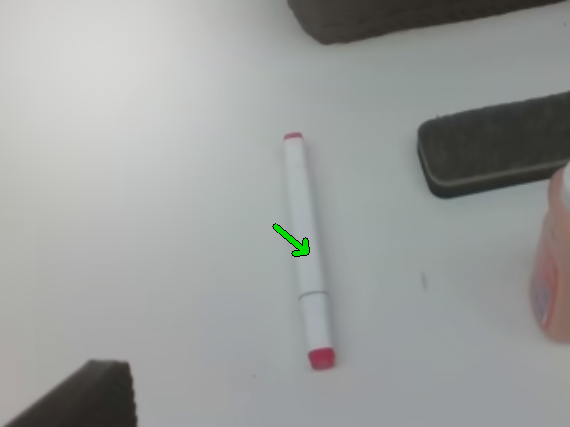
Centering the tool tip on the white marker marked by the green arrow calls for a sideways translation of 29 mm left.
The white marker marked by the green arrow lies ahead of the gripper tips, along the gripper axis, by 268 mm.
